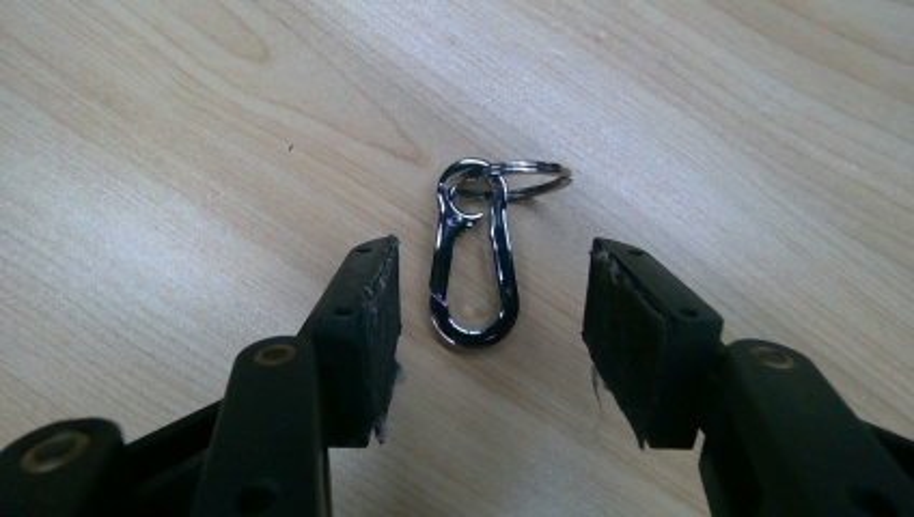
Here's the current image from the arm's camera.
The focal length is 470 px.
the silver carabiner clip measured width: 2.0 centimeters.
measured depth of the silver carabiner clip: 12.3 centimeters.
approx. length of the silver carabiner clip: 4.9 centimeters.
